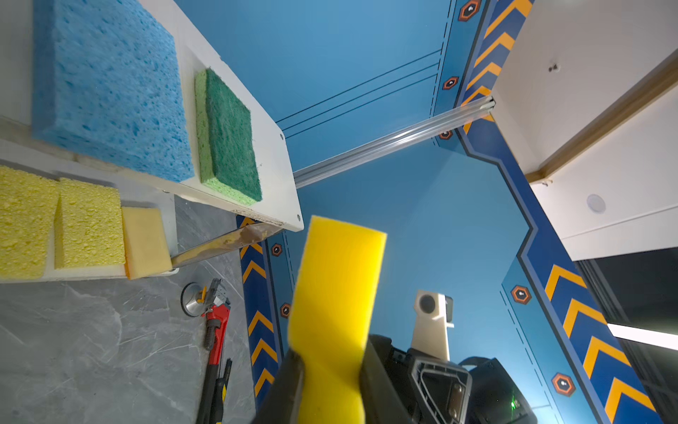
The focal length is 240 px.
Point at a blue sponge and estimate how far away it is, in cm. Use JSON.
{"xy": [107, 84], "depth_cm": 13.1}
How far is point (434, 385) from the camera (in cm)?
24.3
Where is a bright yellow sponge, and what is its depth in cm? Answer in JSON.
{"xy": [88, 223], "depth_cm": 34.8}
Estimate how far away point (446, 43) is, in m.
0.55
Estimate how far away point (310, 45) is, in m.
0.48
